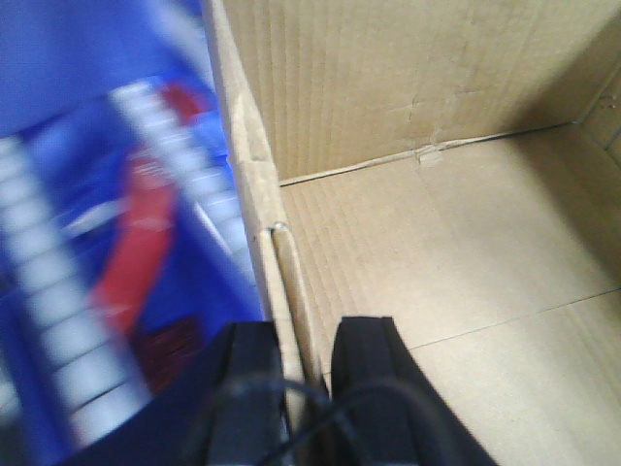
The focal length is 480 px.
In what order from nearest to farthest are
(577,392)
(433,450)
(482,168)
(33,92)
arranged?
(433,450), (577,392), (482,168), (33,92)

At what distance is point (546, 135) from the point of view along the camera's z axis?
15.73 inches

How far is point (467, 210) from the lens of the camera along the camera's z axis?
1.153 ft

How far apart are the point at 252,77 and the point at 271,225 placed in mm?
174

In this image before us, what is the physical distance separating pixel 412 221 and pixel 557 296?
0.105m

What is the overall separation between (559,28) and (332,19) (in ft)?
0.512

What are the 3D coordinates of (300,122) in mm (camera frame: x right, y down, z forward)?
(1, -58, 314)

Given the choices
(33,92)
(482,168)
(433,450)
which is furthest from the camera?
(33,92)

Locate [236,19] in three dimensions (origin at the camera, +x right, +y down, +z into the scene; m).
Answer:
(-0.032, -0.095, 0.241)

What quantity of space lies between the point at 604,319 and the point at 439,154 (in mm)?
158

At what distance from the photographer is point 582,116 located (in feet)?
1.310

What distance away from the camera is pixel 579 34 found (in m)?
0.316

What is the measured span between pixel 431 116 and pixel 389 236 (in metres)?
0.090

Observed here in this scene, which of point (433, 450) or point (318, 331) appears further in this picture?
point (318, 331)

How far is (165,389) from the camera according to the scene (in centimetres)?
8.5

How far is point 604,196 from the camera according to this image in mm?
363

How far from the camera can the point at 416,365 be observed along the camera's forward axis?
9.2 cm

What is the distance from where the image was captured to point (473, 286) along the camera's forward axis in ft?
1.039

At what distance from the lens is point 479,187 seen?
36.4 centimetres

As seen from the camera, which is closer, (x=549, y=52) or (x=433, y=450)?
(x=433, y=450)

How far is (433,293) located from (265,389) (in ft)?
0.822

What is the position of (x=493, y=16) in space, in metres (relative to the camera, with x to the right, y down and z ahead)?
(0.116, -0.117, 0.290)
